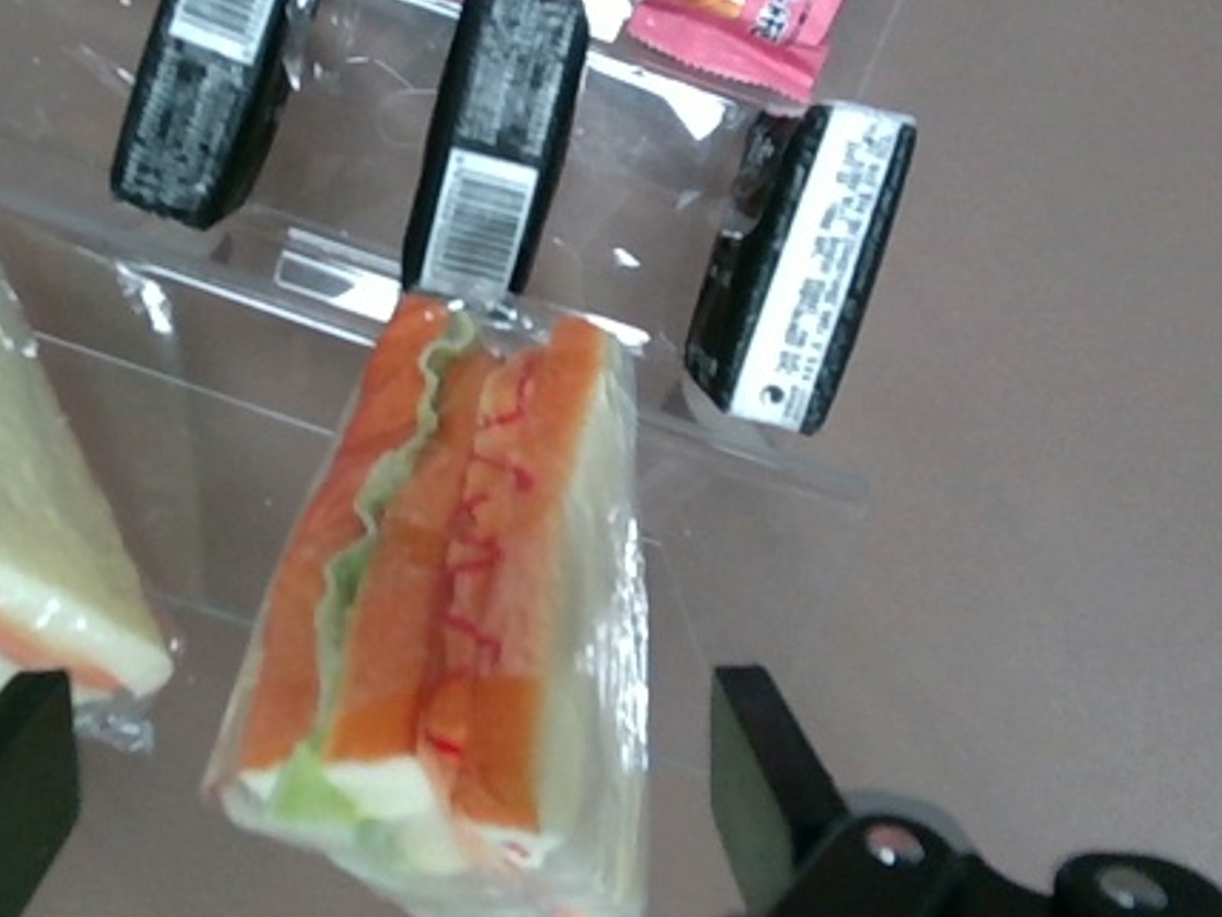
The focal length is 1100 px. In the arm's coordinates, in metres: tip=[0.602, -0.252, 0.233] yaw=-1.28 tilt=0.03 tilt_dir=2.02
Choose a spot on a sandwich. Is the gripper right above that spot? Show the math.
Sandwich: pixel (446, 615)
Spot straight below the gripper: (403, 679)
Error right in the picture ≈ 0.005 m
Error up in the picture ≈ 0.007 m
Picture right, in the arm's axes = (cos(yaw), sin(yaw)) = (cos(-1.28), sin(-1.28)) = (0.287, -0.958)
Picture up, in the arm's axes = (-sin(yaw), cos(yaw)) = (0.958, 0.287)
Move = error right * picture right + error up * picture up = 0.005 * (0.287, -0.958) + 0.007 * (0.958, 0.287) = (0.008, -0.003) m
Target = tip + move = (0.602, -0.252) + (0.008, -0.003) = (0.610, -0.255) m
Distance to move = sqrt(0.008^2 + (-0.003)^2) = 0.009 m
Lined up (within 0.02 m)? 0.009 < 0.02, so yes
